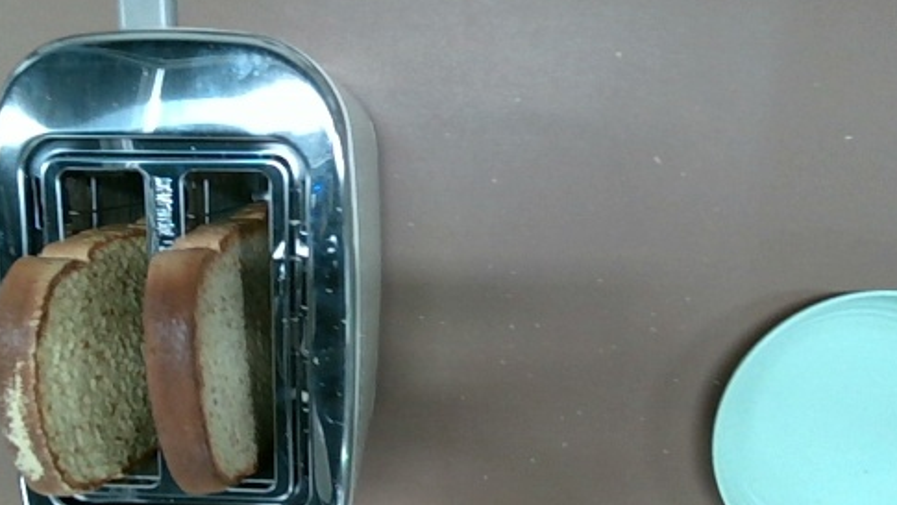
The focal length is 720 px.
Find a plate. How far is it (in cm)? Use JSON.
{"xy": [847, 413], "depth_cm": 48.0}
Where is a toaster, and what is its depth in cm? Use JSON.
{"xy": [156, 121], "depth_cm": 28.6}
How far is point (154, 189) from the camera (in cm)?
29.3
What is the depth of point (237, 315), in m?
0.30
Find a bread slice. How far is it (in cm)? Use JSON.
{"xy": [65, 343], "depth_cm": 27.6}
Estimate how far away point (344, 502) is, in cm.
32.4
